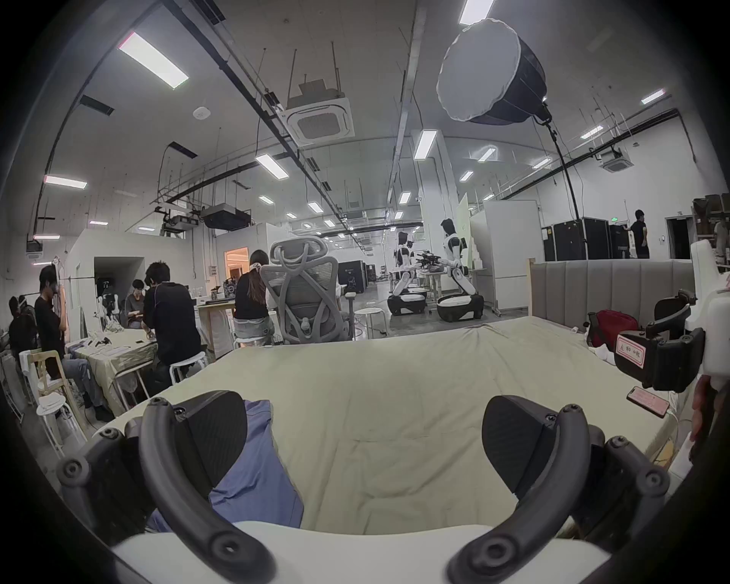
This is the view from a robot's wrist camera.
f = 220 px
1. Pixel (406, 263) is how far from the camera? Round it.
3.9 meters.
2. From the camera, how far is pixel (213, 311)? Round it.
2.2 meters.
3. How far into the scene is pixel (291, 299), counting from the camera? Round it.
1.4 meters.
